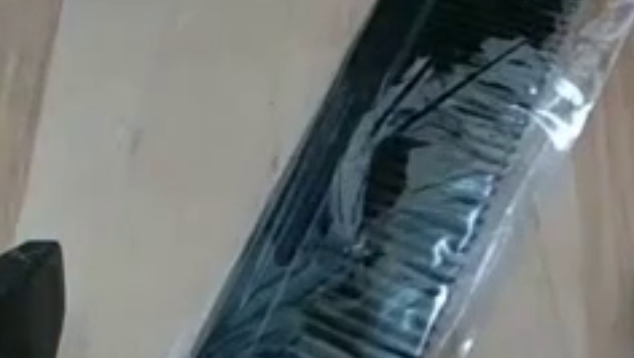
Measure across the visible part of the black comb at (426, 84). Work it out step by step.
True size: about 3.2 cm
Endpoints: (353, 49), (539, 140)
Size in the image = sqrt((539 - 353)^2 + (140 - 49)^2) = 207 px
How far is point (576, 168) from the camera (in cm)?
12.2
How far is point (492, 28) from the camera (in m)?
0.135
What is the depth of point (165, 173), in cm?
14.0
